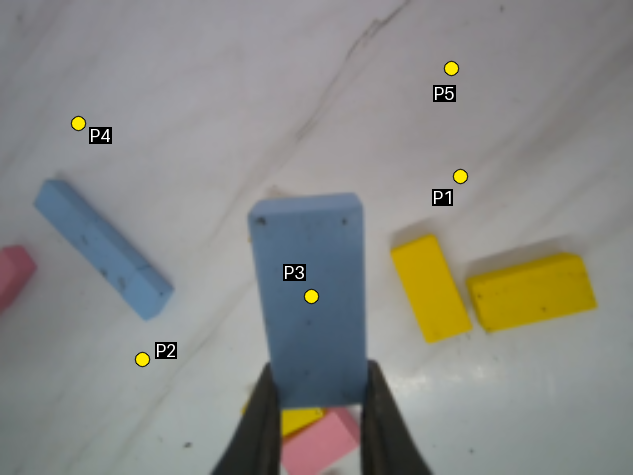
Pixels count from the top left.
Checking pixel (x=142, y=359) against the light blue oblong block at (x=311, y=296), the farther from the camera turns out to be pixel (x=142, y=359).
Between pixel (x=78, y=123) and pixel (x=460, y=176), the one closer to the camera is pixel (x=460, y=176).
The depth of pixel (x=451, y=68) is 17.3 cm.
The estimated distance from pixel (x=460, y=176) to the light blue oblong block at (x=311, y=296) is 15.3 cm.
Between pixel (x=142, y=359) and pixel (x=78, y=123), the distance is 20.9 cm.
